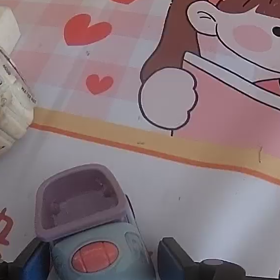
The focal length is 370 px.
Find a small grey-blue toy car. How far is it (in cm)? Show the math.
Position in the image: (99, 264)
Endpoints: (51, 256), (136, 225)
Apparent span = √((136 − 51)² + (256 − 225)²) = 90 px
Real span ≈ 3.1 cm
Distance from the camera = focal length × real span ÷ apparent span = 370 × 3.1 ÷ 90 = 12.7 cm
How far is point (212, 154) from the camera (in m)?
0.192
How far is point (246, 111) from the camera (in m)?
0.202
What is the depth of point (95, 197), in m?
0.137
